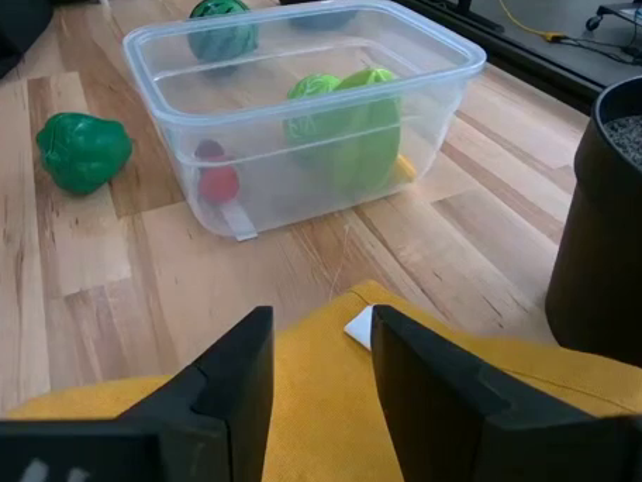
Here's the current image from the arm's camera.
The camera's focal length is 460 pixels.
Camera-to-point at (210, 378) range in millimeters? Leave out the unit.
69
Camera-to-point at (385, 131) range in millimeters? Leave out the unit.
246
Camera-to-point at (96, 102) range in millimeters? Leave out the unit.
364
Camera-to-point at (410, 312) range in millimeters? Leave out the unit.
210
